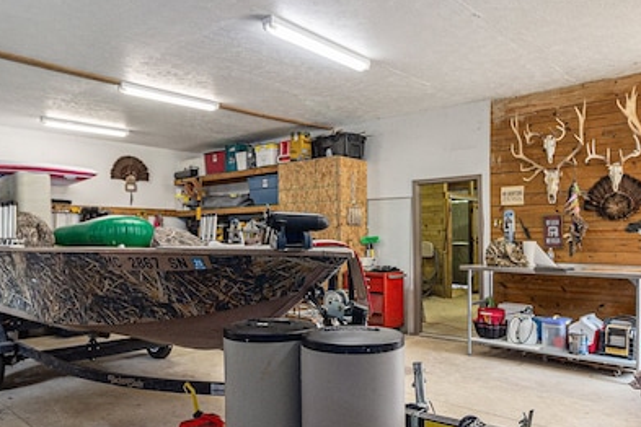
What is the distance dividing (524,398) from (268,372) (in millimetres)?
2679

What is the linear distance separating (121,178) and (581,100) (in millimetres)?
7305

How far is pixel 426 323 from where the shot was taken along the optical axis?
281 inches

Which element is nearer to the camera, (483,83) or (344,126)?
(483,83)

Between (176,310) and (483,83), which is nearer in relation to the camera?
(176,310)

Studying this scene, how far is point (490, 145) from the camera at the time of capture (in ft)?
19.3

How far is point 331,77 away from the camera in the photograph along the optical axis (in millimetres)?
5138

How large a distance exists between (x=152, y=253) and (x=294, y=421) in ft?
4.67

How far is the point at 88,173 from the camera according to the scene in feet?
24.3

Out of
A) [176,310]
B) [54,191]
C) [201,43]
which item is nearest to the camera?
[176,310]

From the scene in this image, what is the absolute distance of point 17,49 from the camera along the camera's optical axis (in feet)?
14.8

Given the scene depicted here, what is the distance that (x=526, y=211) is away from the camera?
557 cm

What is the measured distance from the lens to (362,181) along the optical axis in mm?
7080

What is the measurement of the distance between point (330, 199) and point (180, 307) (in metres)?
4.01

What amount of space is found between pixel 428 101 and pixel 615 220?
8.47ft

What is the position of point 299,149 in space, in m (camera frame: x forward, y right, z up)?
(7.43, -0.30, 0.97)

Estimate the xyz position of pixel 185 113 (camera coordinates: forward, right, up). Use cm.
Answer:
(670, -179, 133)

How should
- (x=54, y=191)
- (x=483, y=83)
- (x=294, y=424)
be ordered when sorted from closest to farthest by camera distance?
(x=294, y=424) < (x=483, y=83) < (x=54, y=191)

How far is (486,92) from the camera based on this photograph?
559 centimetres

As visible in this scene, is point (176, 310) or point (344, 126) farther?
point (344, 126)

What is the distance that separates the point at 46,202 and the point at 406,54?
5377 millimetres

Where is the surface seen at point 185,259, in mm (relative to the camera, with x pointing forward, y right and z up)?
(2953, -802, -283)

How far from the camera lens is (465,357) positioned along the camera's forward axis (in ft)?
17.0
